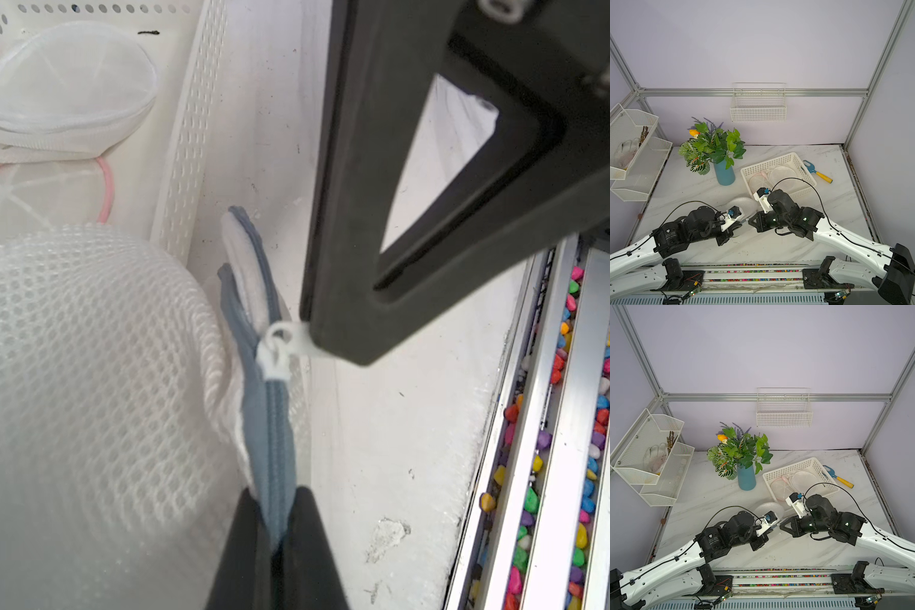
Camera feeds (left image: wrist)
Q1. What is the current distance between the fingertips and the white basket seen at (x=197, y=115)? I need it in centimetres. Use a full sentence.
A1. From the end effector fingertips to the white basket seen at (x=197, y=115) it is 30.3 centimetres.

